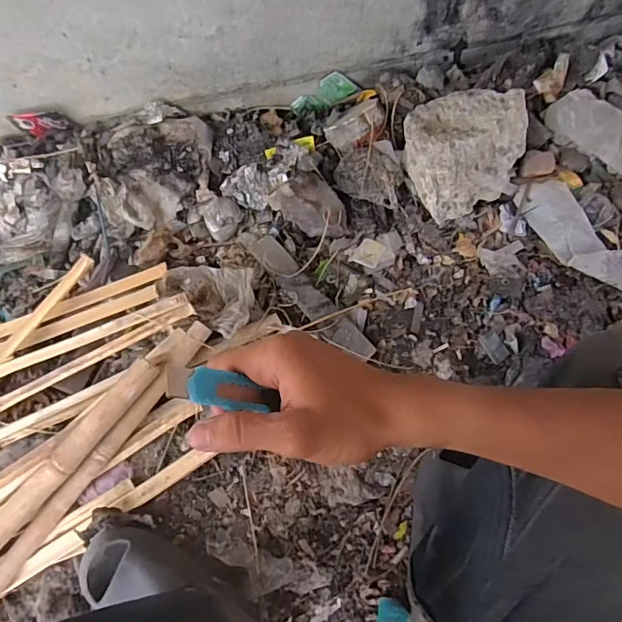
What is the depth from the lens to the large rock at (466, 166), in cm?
87.5
